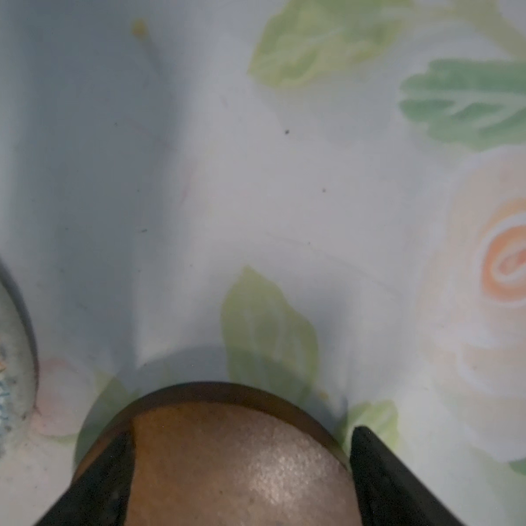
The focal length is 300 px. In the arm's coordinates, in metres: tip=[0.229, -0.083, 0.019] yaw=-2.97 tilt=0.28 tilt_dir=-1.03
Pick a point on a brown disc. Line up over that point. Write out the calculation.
Brown disc: pixel (237, 461)
Spot straight below the gripper: (238, 439)
Gap right in the picture ≈ 0.000 m
Gap up in the picture ≈ -0.007 m
Picture right, in the arm's axes = (cos(yaw), sin(yaw)) = (cos(-2.97), sin(-2.97)) = (-0.985, -0.171)
Picture up, in the arm's axes = (-sin(yaw), cos(yaw)) = (0.171, -0.985)
Move = gap right × picture right + gap up × picture up = 0.000 × (-0.985, -0.171) + (-0.007) × (0.171, -0.985) = (-0.001, 0.007) m
Goal = tip + move = (0.229, -0.083) + (-0.001, 0.007) = (0.228, -0.076) m
Length of the move = √((-0.001)² + 0.007²) = 0.007 m
Lined up to begin with (within 0.02 m)? 0.007 < 0.02, so yes
